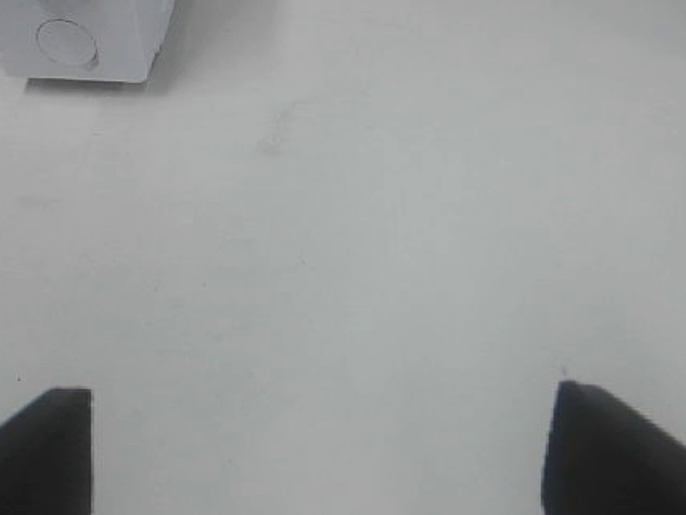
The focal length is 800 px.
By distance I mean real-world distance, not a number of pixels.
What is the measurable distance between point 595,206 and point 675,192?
0.052 meters

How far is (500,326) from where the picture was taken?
420 millimetres

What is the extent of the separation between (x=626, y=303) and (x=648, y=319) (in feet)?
0.044

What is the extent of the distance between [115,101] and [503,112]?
25.6cm

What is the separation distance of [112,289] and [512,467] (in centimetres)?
22.3

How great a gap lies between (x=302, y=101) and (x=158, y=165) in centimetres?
10.7

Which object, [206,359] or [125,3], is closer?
[206,359]

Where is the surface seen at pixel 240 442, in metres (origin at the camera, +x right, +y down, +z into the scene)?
(-0.048, 0.086, 0.375)

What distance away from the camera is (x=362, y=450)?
37.4 centimetres

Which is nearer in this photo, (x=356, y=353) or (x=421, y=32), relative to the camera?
(x=356, y=353)

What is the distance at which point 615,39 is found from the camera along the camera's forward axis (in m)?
0.583

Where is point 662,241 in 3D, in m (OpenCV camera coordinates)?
(0.182, -0.009, 0.462)

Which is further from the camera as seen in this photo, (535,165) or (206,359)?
(535,165)

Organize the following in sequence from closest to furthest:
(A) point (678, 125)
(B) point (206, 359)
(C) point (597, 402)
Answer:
(C) point (597, 402), (B) point (206, 359), (A) point (678, 125)

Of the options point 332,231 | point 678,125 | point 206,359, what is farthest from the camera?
point 678,125

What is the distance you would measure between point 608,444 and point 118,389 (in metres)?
0.324

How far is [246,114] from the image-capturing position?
517 millimetres

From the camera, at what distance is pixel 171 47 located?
559 mm

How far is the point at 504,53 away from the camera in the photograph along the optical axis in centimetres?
56.7

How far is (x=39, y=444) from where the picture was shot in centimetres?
9.7

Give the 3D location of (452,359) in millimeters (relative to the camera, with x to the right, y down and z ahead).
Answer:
(55, 52, 406)

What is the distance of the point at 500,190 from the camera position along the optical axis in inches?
18.97

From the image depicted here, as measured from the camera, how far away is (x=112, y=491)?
0.358 m
